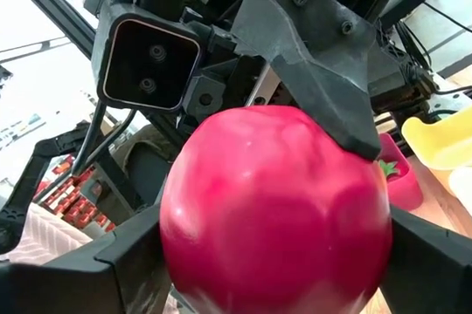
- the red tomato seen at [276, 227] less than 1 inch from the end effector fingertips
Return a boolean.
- False
